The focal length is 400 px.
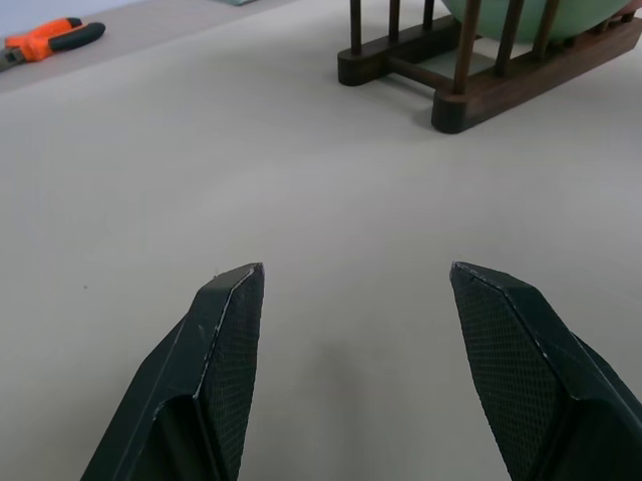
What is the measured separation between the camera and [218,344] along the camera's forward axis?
0.067 m

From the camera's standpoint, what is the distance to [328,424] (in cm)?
10.2

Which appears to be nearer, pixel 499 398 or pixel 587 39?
pixel 499 398

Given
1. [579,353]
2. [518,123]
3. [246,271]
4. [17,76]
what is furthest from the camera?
[17,76]

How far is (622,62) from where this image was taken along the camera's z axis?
289mm

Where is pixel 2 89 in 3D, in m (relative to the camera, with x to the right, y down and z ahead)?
(-0.275, -0.133, 0.337)

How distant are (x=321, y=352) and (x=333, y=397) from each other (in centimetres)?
1.3

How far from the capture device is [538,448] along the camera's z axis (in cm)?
6.4

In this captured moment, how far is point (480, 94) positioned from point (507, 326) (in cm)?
20.3

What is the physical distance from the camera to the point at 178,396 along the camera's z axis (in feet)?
0.189

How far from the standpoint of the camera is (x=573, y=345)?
64 millimetres

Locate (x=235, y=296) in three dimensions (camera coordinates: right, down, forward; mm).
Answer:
(-17, 11, 79)

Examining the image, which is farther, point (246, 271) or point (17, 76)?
point (17, 76)

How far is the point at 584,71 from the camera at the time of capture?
0.933 ft

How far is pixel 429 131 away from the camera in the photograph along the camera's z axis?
0.232 m

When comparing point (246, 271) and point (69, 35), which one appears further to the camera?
point (69, 35)

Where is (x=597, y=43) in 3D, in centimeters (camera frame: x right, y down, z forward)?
(20.0, -14.5, 28.2)

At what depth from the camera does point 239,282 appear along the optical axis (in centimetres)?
8.4

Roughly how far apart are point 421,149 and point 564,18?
0.465ft

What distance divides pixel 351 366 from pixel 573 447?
0.062m

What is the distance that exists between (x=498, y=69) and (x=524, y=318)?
0.228m

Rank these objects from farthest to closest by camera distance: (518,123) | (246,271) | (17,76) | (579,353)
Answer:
1. (17,76)
2. (518,123)
3. (246,271)
4. (579,353)

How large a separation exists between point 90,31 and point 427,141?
1.327ft
